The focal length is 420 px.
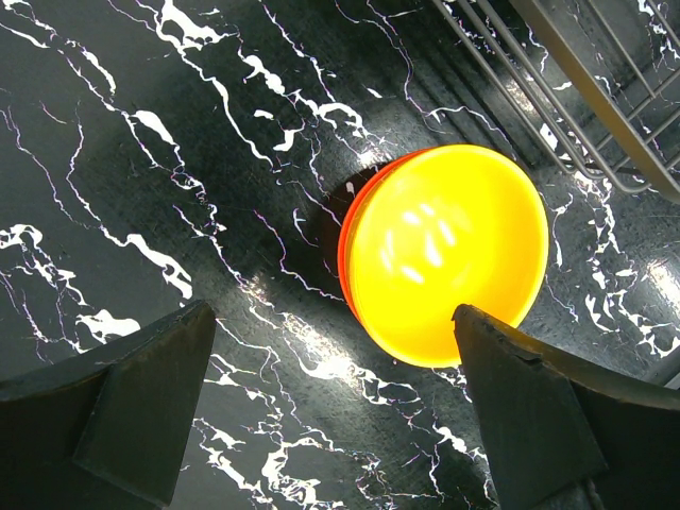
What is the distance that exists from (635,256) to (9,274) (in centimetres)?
41.6

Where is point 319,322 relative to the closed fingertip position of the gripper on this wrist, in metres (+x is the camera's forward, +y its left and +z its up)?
(0.126, 0.013, -0.023)

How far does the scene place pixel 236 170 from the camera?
9.96 inches

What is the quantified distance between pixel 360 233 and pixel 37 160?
0.20 meters

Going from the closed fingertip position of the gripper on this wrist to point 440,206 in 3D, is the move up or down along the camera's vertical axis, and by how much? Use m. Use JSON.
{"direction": "up", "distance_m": 0.049}

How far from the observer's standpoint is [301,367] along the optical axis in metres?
0.28

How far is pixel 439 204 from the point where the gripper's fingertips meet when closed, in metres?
0.11

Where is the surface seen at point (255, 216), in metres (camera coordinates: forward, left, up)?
(0.259, 0.054, 0.027)

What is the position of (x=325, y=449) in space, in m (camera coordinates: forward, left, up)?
(0.291, 0.011, -0.135)

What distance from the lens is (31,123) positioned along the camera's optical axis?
0.771 feet

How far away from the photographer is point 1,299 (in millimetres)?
248

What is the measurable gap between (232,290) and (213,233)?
3.8 cm

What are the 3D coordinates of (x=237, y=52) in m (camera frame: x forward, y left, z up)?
(0.242, 0.061, 0.121)

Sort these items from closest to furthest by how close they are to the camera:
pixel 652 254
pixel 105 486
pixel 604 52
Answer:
pixel 105 486 < pixel 604 52 < pixel 652 254

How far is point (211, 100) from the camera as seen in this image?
24.5 cm

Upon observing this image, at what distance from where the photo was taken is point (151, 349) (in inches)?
3.80

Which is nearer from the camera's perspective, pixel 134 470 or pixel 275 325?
pixel 134 470

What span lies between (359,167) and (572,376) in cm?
20.0

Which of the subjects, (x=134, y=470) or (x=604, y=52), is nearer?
(x=134, y=470)

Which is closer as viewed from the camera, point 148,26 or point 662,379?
point 148,26

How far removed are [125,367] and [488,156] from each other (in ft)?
0.57

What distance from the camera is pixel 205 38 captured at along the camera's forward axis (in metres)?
0.24

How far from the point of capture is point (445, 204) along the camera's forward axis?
23.2 cm

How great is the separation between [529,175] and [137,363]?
0.27 metres

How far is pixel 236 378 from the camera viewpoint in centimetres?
27.4

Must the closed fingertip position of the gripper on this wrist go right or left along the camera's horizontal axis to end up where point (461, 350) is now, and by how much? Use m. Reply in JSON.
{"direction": "right", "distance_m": 0.043}

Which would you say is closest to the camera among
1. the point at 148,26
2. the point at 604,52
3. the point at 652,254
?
the point at 148,26
